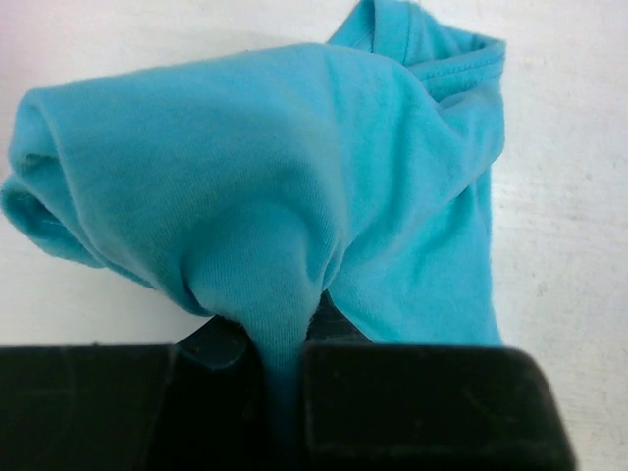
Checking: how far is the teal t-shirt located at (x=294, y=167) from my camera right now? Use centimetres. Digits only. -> 9.9
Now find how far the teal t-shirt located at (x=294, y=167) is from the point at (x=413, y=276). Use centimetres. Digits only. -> 9.9
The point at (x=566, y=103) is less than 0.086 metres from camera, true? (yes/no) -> no
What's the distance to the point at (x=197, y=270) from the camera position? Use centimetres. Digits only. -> 9.1
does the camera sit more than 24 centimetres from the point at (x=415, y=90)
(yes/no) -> no
